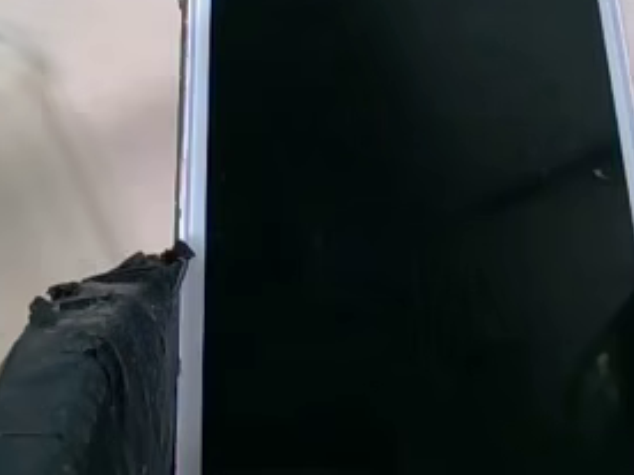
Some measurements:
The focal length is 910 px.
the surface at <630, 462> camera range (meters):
0.095
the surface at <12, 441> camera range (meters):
0.063
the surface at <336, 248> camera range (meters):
0.103
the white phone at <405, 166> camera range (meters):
0.107
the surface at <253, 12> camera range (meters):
0.115
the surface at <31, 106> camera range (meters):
0.206
